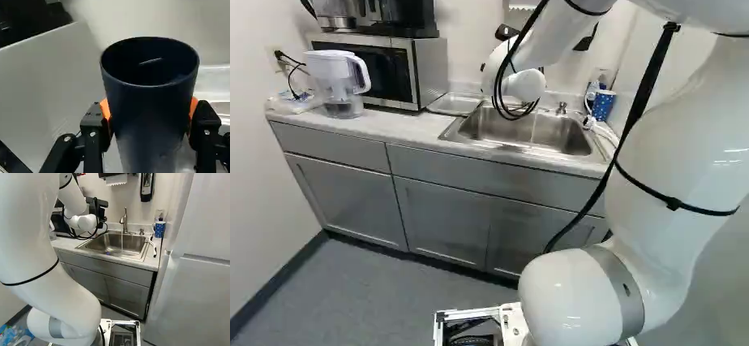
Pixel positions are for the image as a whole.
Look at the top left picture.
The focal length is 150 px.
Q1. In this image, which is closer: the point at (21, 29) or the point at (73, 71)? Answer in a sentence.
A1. That's the point at (21, 29).

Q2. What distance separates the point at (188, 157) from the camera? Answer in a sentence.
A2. I'd estimate 46.5 cm.

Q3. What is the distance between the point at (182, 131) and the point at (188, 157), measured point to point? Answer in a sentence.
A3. That's roughly 43.8 cm.

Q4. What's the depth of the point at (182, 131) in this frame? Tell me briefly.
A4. Around 11.2 cm.

